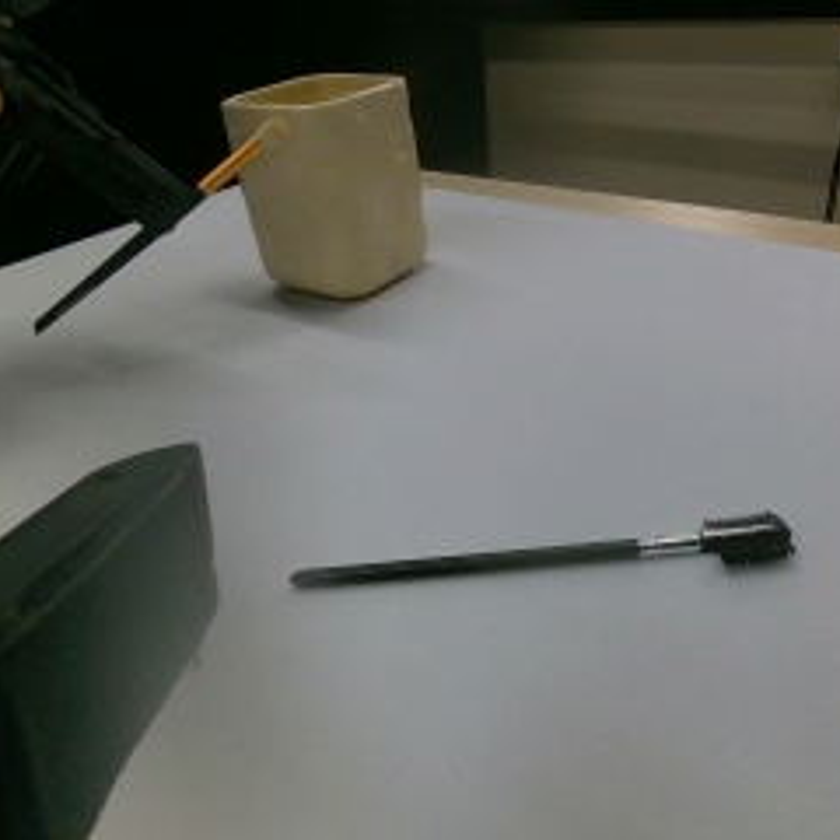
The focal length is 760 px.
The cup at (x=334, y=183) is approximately 10.1 cm in width.
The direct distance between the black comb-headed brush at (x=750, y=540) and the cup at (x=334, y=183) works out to 28.4 cm.
